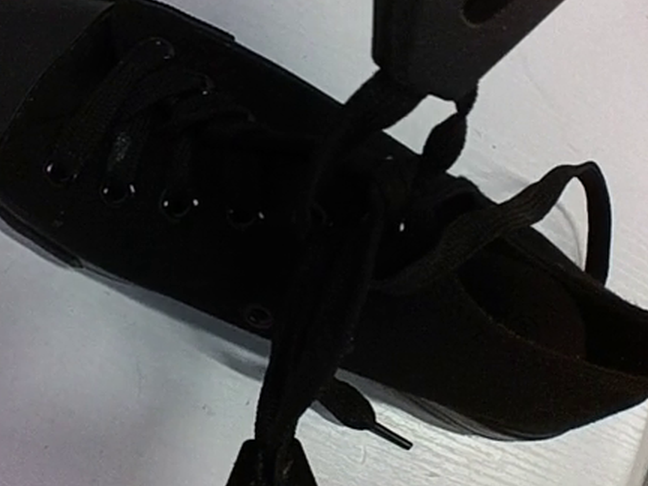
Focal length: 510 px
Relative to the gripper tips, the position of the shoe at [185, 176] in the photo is higher.
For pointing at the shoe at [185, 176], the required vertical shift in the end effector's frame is up.
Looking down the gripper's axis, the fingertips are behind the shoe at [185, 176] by 5.1 centimeters.
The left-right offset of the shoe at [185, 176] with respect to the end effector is 2.3 centimeters left.
